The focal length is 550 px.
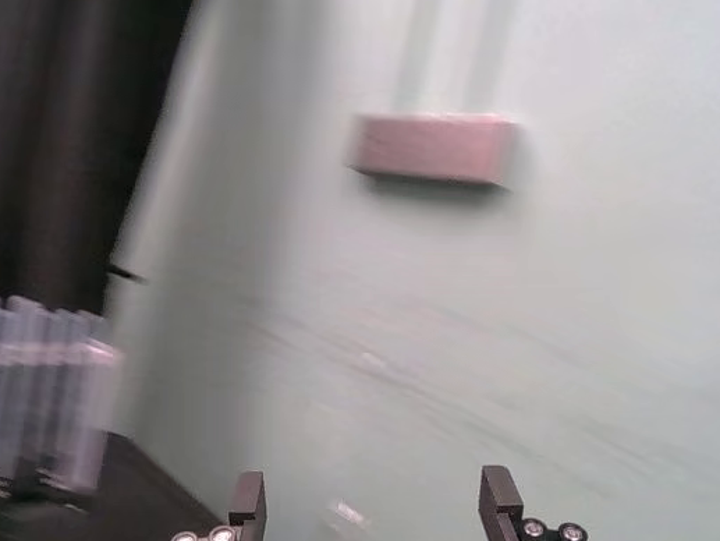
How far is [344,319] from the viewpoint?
998 mm

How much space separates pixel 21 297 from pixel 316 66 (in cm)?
74.8

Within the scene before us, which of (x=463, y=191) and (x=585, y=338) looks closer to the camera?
(x=585, y=338)

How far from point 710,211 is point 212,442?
1080 mm

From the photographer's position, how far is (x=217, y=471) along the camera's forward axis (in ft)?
4.026

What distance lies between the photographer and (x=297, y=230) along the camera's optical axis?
114.0cm

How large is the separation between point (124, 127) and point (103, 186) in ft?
0.367

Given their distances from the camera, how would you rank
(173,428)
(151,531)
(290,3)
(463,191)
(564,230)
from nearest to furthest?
(151,531), (564,230), (463,191), (290,3), (173,428)

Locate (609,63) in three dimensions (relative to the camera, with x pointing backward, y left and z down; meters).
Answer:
(-0.723, -0.319, -0.265)

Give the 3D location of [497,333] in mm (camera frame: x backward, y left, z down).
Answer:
(-776, -193, 90)

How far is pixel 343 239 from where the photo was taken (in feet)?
3.390

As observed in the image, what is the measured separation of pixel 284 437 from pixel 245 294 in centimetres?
34.0

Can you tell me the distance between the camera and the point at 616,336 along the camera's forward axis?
0.664 meters

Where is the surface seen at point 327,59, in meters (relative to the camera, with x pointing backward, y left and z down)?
(-1.147, 0.067, -0.435)

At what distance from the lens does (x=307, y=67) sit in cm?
119.6

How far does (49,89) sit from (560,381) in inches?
39.94

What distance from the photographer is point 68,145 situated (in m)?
0.958

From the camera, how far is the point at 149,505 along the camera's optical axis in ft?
2.142

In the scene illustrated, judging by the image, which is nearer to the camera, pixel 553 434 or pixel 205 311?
pixel 553 434

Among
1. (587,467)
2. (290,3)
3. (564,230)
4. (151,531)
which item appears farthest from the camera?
(290,3)

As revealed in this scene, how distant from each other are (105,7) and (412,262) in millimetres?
699

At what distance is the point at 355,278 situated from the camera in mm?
996

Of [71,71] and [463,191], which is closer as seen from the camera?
[463,191]
